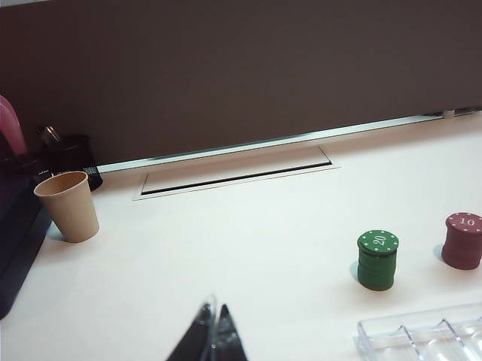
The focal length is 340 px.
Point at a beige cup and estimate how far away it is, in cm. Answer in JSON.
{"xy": [64, 193], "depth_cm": 48.6}
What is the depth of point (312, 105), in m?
0.727
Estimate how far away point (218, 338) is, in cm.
35.2
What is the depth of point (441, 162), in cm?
61.3
